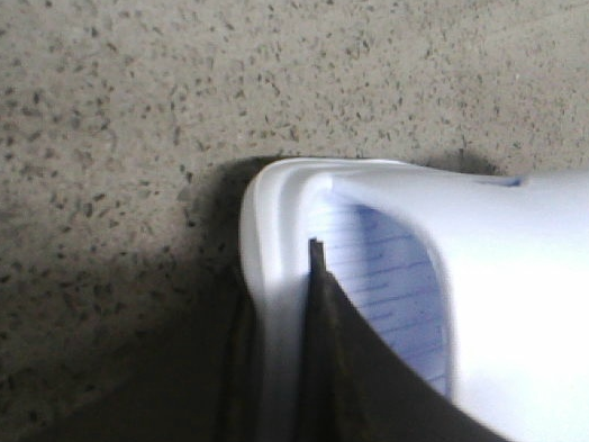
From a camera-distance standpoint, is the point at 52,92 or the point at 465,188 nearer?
the point at 52,92

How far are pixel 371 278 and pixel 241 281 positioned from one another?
0.173 feet

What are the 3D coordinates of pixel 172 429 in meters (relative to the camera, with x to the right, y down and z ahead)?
(-0.014, 0.023, 0.063)

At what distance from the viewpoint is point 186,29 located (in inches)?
5.01

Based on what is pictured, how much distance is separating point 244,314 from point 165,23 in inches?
2.72

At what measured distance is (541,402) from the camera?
5.75 inches

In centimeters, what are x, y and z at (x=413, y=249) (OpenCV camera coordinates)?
(3.4, 0.8, 15.9)

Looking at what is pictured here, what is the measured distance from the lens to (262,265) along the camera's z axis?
0.117 meters

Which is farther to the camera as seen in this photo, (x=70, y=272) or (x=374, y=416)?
(x=70, y=272)

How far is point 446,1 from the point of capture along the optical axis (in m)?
0.203

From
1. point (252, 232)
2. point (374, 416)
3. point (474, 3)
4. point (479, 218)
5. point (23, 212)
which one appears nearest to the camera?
point (374, 416)

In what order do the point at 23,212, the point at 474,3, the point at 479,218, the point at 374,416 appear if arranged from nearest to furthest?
the point at 374,416 → the point at 23,212 → the point at 479,218 → the point at 474,3

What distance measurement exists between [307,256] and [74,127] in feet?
0.183

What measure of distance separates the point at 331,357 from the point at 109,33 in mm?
81

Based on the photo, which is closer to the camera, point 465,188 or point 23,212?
point 23,212

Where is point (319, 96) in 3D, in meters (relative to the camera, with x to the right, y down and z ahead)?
(0.007, -0.036, 0.156)

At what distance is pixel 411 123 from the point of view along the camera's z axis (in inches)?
7.25

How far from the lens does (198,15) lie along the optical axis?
130 mm

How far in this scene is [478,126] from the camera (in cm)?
21.2

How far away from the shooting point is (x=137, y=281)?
11.7 centimetres

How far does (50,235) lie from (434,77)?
142mm

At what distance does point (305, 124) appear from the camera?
0.152 meters

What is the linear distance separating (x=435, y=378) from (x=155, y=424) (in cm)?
11.3
